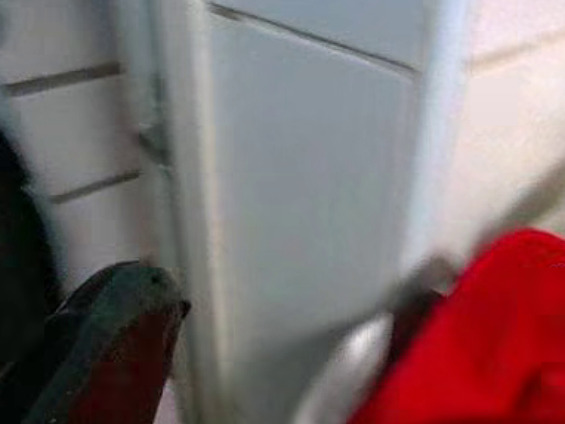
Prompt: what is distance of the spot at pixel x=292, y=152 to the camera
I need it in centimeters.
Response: 29.5 cm.

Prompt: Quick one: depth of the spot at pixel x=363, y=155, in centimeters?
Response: 26.2 cm.

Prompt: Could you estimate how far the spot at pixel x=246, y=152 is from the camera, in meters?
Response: 0.321 m.

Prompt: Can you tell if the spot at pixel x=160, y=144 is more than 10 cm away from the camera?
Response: Yes.

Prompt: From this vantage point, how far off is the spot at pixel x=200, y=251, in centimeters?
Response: 37.3 cm.

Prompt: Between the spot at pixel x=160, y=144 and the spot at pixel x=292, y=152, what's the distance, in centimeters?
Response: 9.1 cm.

